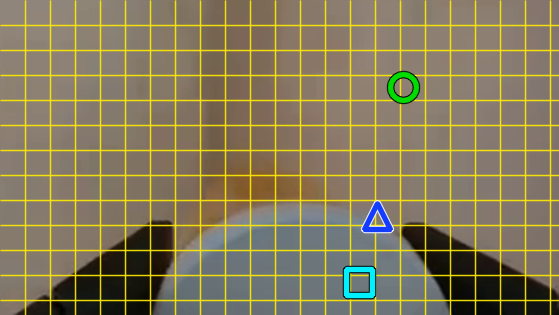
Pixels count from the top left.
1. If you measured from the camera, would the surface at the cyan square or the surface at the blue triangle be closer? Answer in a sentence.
The nearer to the camera, of the surface at the cyan square and the surface at the blue triangle, is the surface at the cyan square.
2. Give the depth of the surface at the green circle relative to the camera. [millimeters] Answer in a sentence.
The distance from the camera to the surface at the green circle comes out to 198 millimetres.
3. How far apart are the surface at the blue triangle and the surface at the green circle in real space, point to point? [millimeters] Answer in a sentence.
A string stretched from the surface at the blue triangle to the surface at the green circle would measure 43 millimetres.
